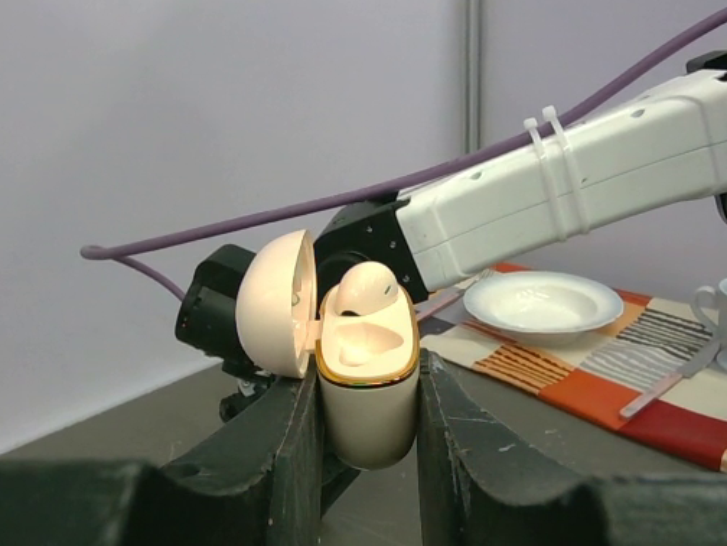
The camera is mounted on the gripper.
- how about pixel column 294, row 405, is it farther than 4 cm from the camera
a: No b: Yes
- b
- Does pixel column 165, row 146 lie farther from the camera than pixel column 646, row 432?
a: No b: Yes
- b
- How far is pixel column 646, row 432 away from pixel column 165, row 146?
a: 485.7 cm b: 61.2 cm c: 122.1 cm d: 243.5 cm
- b
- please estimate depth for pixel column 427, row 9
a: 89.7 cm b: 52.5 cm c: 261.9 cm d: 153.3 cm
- a
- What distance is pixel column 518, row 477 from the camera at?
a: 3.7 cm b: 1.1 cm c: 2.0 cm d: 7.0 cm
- d
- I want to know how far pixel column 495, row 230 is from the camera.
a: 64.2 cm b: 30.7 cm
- b
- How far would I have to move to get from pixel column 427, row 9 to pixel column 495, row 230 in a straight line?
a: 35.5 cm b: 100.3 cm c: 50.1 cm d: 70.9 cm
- d
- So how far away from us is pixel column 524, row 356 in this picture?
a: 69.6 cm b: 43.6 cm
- a
